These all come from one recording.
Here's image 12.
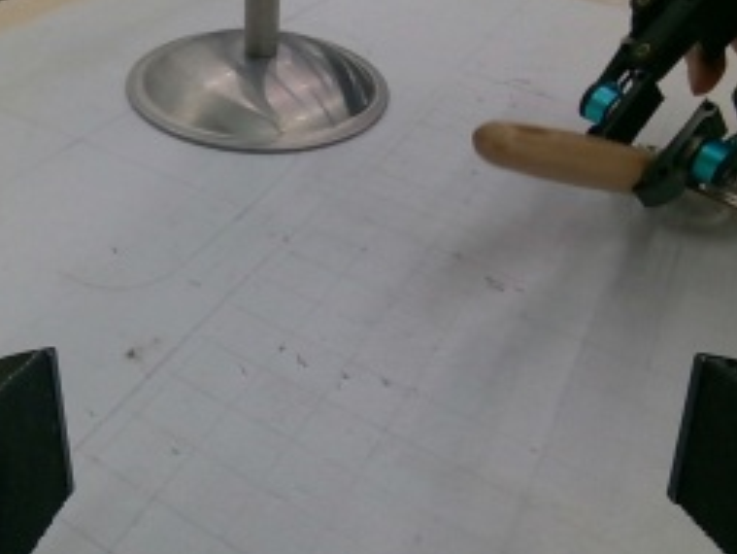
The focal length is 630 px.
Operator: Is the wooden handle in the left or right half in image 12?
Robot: right
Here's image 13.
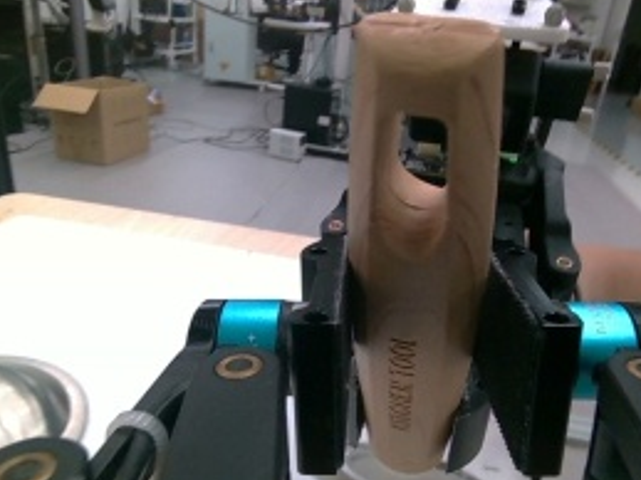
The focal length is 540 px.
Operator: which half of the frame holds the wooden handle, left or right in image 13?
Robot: right
